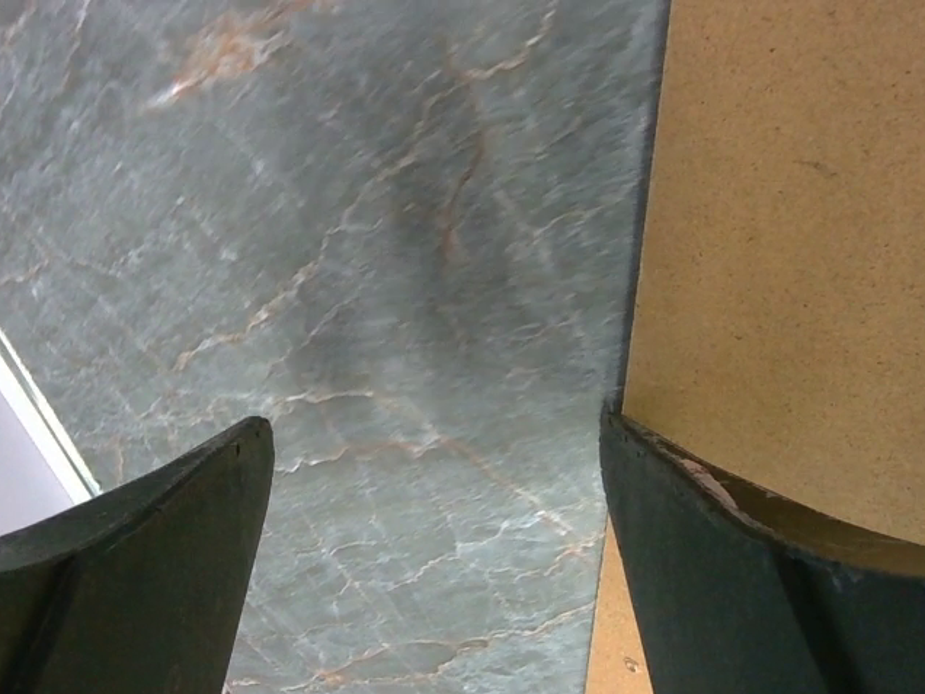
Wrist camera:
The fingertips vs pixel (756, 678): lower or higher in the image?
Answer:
Higher
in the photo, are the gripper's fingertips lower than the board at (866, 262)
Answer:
Yep
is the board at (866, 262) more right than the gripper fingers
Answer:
Yep
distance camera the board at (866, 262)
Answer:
0.118m
